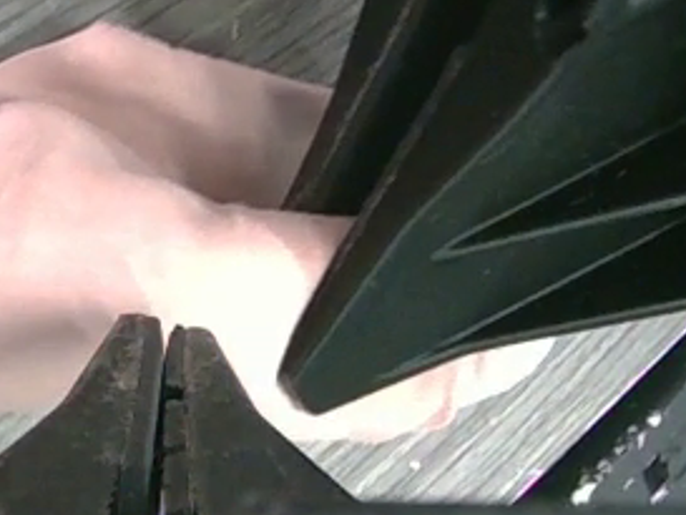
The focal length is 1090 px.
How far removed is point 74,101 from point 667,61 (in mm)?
92

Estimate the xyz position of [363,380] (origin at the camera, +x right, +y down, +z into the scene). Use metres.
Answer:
(0.002, 0.020, 0.180)

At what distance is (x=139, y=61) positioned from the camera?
0.605 feet

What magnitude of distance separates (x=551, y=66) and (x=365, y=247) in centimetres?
4.1

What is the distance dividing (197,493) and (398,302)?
0.285 feet

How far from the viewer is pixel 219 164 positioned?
0.19m

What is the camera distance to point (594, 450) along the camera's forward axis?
0.27m

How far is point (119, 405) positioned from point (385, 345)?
75mm

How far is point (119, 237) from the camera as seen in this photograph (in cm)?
15.5

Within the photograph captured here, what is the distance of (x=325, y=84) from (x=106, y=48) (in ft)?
0.17

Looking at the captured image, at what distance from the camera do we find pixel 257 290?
6.47 inches

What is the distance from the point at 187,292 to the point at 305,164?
3.7 centimetres

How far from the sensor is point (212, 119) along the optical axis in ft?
0.63

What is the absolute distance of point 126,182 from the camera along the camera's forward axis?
161 mm

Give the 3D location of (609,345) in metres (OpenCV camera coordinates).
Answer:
(0.062, 0.021, 0.274)

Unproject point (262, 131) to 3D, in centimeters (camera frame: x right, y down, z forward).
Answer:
(-1.5, -2.3, 19.5)

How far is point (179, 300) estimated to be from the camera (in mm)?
157

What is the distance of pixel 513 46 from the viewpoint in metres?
0.14
